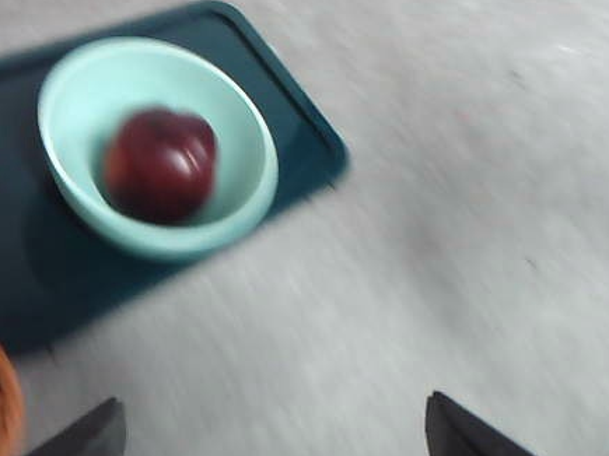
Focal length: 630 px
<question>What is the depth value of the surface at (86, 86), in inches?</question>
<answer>approx. 13.5 inches</answer>
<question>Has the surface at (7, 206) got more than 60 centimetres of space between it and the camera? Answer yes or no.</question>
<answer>no</answer>
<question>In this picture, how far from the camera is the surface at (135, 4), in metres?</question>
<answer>approx. 0.448 metres</answer>
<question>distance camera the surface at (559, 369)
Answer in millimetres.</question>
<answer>approx. 449 millimetres</answer>
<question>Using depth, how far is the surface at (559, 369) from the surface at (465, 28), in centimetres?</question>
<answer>approx. 32.3 centimetres</answer>
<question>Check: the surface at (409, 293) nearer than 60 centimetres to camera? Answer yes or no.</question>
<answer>yes</answer>
